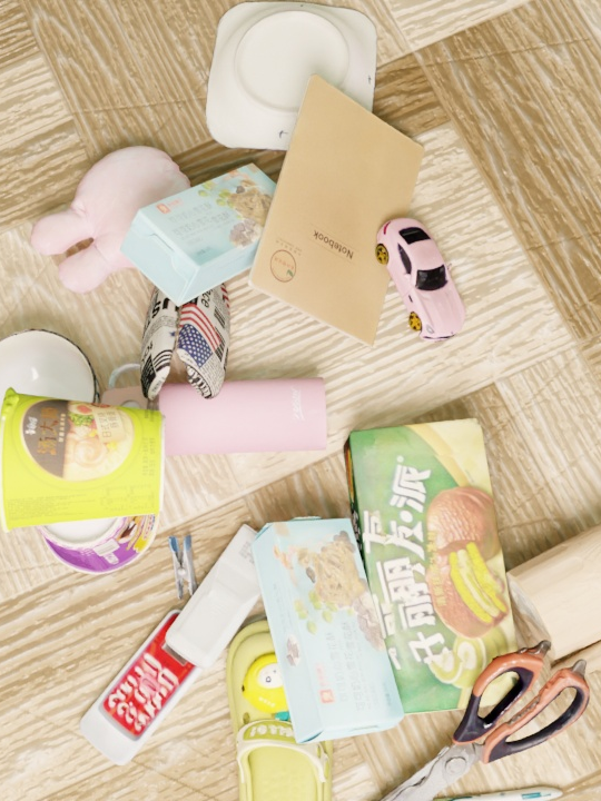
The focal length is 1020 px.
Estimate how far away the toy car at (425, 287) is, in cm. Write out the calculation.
Edges: (392, 219), (448, 338)
Real size: about 11.9 cm
Apparent size = sqrt((448 - 392)^2 + (338 - 219)^2) = 132 px
Depth = focal length * real size / apparent size = 1020 * 11.9 / 132 = 92.0 cm
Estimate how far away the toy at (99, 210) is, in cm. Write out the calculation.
Edges: (175, 162), (60, 281)
Real size: about 15.6 cm
Apparent size = sqrt((175 - 60)^2 + (281 - 162)^2) = 165 px
Depth = focal length * real size / apparent size = 1020 * 15.6 / 165 = 96.4 cm
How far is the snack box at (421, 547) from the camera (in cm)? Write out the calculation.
Edges: (410, 424), (458, 708)
Real size: about 24.4 cm
Apparent size = sqrt((458 - 410)^2 + (708 - 424)^2) = 288 px
Depth = focal length * real size / apparent size = 1020 * 24.4 / 288 = 86.4 cm
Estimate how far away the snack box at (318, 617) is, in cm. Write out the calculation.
Edges: (300, 518), (351, 737)
Real size: about 18.1 cm
Apparent size = sqrt((351 - 300)^2 + (737 - 518)^2) = 225 px
Depth = focal length * real size / apparent size = 1020 * 18.1 / 225 = 82.1 cm
